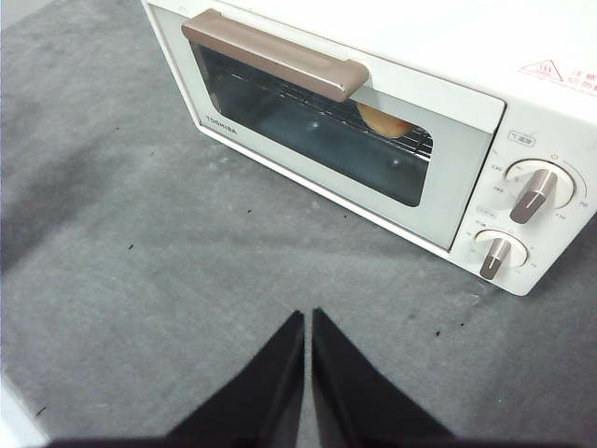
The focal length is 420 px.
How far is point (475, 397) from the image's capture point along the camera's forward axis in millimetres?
325

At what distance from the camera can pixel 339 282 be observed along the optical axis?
387mm

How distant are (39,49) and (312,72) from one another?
1.925 ft

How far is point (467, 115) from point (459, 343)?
0.198 meters

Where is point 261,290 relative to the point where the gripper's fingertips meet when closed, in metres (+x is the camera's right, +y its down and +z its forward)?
(-0.042, 0.033, 0.266)

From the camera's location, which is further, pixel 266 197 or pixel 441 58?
pixel 266 197

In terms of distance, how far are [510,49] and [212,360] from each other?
12.30 inches

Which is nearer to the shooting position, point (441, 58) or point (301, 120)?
point (441, 58)

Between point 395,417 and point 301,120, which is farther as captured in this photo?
point 301,120

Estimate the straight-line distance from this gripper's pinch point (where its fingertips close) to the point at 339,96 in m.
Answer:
0.160

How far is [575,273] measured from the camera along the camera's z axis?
371 millimetres

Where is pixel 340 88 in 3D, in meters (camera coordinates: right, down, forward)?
(0.020, -0.076, 0.239)

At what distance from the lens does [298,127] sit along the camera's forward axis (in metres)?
0.472

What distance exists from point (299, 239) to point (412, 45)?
0.728 feet

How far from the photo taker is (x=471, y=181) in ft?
0.901

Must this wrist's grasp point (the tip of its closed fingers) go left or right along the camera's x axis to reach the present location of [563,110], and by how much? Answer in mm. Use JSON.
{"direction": "right", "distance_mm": 123}

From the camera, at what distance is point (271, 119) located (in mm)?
475

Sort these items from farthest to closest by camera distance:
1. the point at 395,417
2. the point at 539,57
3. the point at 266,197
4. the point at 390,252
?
1. the point at 266,197
2. the point at 390,252
3. the point at 539,57
4. the point at 395,417

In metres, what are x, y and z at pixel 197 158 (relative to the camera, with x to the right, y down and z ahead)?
(-0.126, -0.075, 0.488)

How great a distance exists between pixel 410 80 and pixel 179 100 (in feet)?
1.263

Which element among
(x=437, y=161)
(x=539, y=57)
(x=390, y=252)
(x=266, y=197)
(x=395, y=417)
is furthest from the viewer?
(x=266, y=197)

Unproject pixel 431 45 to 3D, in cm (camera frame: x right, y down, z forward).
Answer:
(7.0, -10.0, 23.7)

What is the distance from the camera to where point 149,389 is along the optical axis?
350 mm

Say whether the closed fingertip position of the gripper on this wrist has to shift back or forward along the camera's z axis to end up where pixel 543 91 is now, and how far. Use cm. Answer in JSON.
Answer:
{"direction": "forward", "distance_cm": 8.6}

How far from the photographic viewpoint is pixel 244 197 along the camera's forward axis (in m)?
0.450

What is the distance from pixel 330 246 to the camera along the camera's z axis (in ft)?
1.338

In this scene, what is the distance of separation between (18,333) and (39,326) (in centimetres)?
2.0
